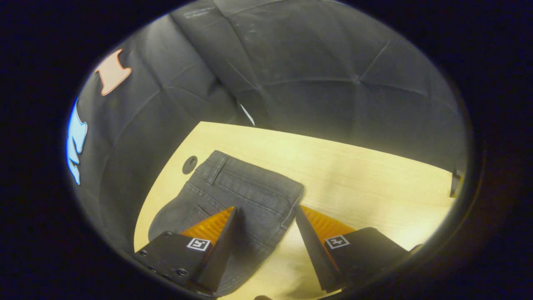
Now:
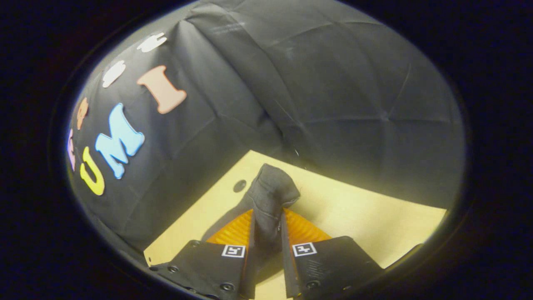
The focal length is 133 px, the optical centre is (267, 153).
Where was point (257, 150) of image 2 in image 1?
[208, 120]
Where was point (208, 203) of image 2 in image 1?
[159, 196]
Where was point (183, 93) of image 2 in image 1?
[128, 70]
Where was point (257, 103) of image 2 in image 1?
[208, 69]
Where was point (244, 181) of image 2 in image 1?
[194, 158]
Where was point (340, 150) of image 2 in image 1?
[306, 115]
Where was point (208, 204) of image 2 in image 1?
[159, 198]
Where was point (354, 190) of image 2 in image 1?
[355, 150]
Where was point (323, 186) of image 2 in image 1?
[310, 149]
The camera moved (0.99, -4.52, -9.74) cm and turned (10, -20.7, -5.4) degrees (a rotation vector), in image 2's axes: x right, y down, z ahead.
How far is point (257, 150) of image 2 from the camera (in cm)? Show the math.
Match in image 1: (208, 120)
Lens distortion: too large to triangulate
Depth ≈ 75.0 cm
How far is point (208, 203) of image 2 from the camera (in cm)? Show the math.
Match in image 1: (159, 196)
Lens distortion: too large to triangulate
Depth ≈ 41.5 cm
